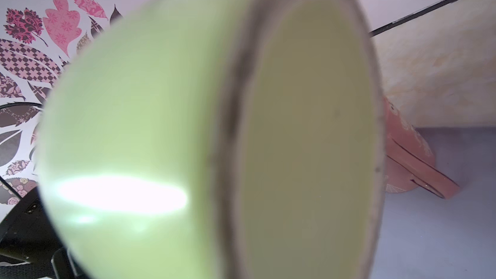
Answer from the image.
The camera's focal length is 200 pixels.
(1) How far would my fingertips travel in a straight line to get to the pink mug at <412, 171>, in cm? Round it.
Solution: Around 23 cm to the pink mug at <412, 171>.
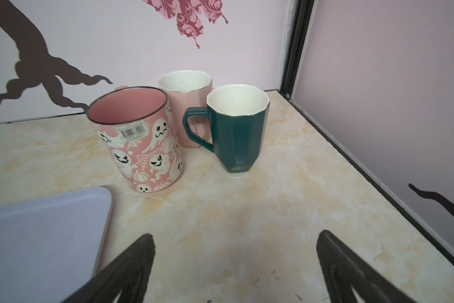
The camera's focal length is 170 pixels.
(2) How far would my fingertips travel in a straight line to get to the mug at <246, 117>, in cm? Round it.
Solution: Around 14 cm to the mug at <246, 117>.
